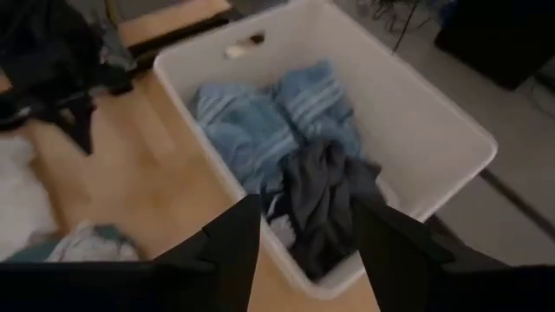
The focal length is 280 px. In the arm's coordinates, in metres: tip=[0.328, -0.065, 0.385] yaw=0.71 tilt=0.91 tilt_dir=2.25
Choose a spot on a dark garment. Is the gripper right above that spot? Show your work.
Dark garment: pixel (328, 177)
Spot straight below the gripper: (276, 297)
Gap right in the picture ≈ 0.065 m
Gap up in the picture ≈ 0.138 m
Picture right, in the arm's axes = (cos(yaw), sin(yaw)) = (cos(0.71), sin(0.71)) = (0.758, 0.652)
Picture up, in the arm's axes = (-sin(yaw), cos(yaw)) = (-0.652, 0.758)
Move = gap right × picture right + gap up × picture up = 0.065 × (0.758, 0.652) + 0.138 × (-0.652, 0.758) = (-0.041, 0.147) m
New position = tip + move = (0.328, -0.065) + (-0.041, 0.147) = (0.287, 0.082) m
Length of the move = √((-0.041)² + 0.147²) = 0.153 m
Lined up (within 0.02 m)? 0.153 ≥ 0.02, so no
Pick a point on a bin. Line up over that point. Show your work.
Bin: pixel (432, 148)
Spot straight below the gripper: (276, 297)
Gap right in the picture ≈ 0.225 m
Gap up in the picture ≈ 0.186 m
Picture right, in the arm's axes = (cos(yaw), sin(yaw)) = (cos(0.71), sin(0.71)) = (0.758, 0.652)
Picture up, in the arm's axes = (-sin(yaw), cos(yaw)) = (-0.652, 0.758)
Move = gap right × picture right + gap up × picture up = 0.225 × (0.758, 0.652) + 0.186 × (-0.652, 0.758) = (0.049, 0.288) m
New position = tip + move = (0.328, -0.065) + (0.049, 0.288) = (0.377, 0.223) m
Length of the move = √(0.049² + 0.288²) = 0.292 m
Lined up before moving (within 0.02 m)? 0.292 ≥ 0.02, so no
